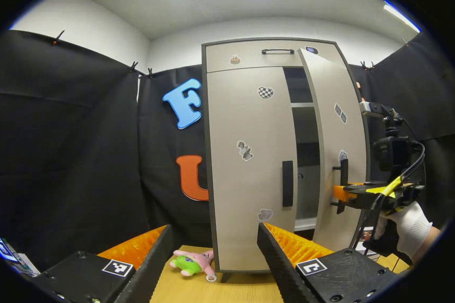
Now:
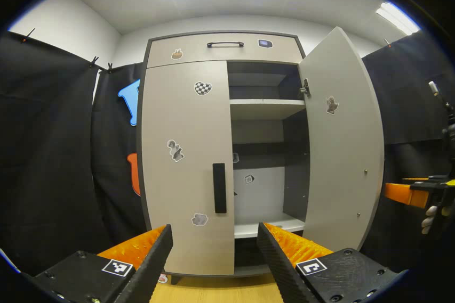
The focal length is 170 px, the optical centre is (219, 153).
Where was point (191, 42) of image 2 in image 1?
[246, 49]
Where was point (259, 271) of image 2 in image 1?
hidden
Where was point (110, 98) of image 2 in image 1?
[154, 102]
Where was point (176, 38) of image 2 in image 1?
[229, 44]
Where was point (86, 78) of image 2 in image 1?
[127, 83]
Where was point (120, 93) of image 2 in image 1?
[164, 97]
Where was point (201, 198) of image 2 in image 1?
[267, 195]
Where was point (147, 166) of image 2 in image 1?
[216, 166]
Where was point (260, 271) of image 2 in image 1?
hidden
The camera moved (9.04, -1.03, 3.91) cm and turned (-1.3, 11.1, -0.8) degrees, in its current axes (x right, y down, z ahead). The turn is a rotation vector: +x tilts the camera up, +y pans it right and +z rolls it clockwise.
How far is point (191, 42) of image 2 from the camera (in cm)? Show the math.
Match in image 1: (246, 49)
Lens distortion: too large to triangulate
Estimated depth ~ 42.9 cm
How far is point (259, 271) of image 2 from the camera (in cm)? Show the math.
Match in image 1: hidden, so can't triangulate
Estimated depth ~ 49.9 cm
